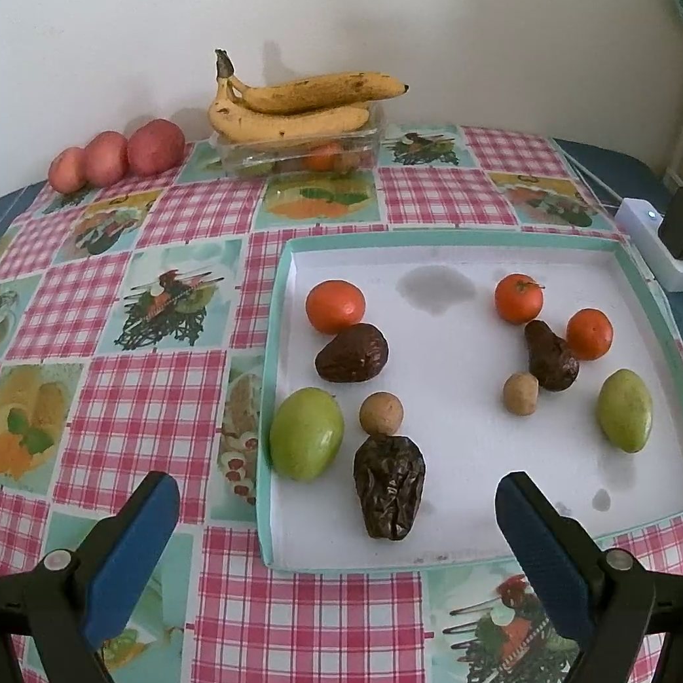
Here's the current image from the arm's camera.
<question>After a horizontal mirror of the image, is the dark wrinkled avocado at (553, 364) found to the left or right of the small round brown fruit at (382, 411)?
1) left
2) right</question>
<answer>1) left</answer>
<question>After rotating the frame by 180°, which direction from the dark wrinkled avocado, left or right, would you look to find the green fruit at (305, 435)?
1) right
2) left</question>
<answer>1) right</answer>
